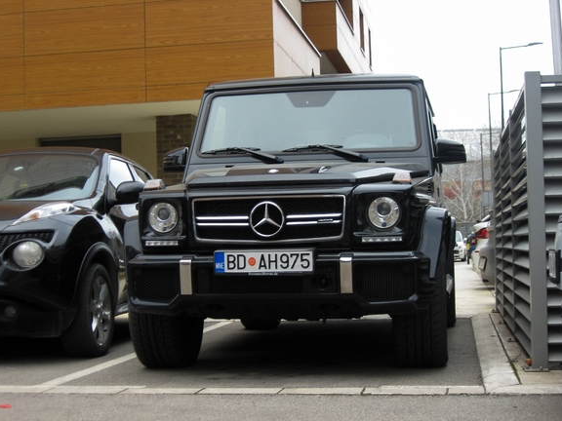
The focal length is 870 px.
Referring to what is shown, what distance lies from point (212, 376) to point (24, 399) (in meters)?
1.27

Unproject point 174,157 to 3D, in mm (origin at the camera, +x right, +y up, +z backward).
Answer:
(-820, 408, -6698)

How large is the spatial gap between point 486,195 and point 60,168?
10.3m

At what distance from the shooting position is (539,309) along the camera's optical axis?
17.8 ft

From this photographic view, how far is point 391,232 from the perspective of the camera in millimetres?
5255

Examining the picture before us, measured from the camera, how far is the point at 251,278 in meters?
5.37

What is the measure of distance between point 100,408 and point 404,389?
171cm

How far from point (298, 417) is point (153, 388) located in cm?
129

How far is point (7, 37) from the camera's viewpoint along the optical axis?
1768cm

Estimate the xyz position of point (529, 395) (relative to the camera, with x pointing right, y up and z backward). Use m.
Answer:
(1.35, -1.00, -4.75)

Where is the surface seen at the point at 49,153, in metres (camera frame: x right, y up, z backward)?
(-2.08, 0.51, -7.84)

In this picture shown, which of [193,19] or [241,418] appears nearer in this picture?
[241,418]

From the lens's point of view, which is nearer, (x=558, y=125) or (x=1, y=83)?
(x=558, y=125)

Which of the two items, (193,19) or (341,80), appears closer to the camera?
(341,80)

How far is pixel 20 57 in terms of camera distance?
1765cm

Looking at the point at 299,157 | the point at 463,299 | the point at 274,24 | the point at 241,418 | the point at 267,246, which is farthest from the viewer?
the point at 274,24

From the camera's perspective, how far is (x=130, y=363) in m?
6.53

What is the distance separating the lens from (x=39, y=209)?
661 cm

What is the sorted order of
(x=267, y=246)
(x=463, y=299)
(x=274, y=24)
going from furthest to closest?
(x=274, y=24), (x=463, y=299), (x=267, y=246)

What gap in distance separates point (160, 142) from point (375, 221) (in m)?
13.8

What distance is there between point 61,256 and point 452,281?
10.3 feet

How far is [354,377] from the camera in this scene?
221 inches

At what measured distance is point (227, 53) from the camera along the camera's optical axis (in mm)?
16744
